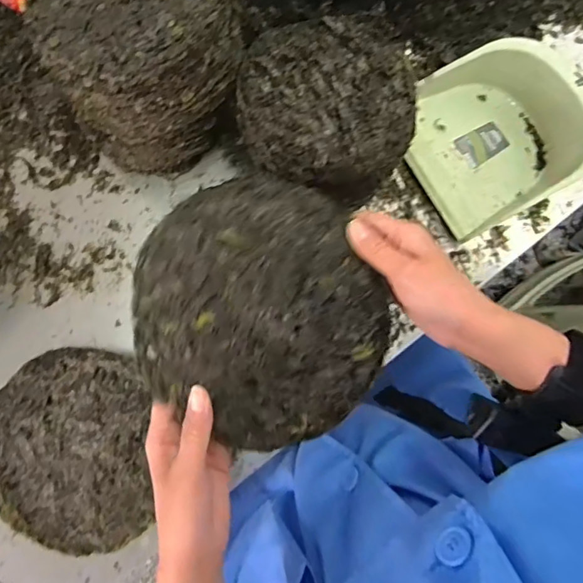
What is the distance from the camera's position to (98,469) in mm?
547

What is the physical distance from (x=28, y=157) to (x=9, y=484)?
425mm

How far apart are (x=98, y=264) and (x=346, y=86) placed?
1.331 ft

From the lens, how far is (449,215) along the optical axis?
2.203ft

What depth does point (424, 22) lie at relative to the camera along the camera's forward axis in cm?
69.9

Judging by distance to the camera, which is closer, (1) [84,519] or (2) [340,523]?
(2) [340,523]

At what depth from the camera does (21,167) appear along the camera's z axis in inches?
25.15

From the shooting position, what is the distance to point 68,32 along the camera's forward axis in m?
0.383

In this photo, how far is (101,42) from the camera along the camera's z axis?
381 millimetres

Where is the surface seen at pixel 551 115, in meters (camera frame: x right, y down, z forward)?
(0.353, -0.247, 0.665)

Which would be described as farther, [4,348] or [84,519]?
[4,348]

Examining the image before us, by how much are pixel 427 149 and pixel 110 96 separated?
0.442 metres

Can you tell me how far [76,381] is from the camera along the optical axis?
1.820 feet

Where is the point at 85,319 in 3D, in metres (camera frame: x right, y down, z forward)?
(-0.281, 0.034, 0.635)

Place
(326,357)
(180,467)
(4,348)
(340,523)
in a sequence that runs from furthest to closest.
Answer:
(4,348) → (340,523) → (326,357) → (180,467)

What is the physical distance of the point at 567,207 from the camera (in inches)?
28.06

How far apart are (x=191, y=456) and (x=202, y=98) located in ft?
1.113

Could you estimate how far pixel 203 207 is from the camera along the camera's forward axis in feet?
1.172

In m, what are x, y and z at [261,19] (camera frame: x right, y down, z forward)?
(-0.044, -0.408, 0.653)

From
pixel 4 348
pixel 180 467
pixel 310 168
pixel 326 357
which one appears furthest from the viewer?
pixel 4 348

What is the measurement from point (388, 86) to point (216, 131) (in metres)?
0.261

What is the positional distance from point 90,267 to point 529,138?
0.657m

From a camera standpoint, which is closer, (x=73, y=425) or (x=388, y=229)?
(x=388, y=229)
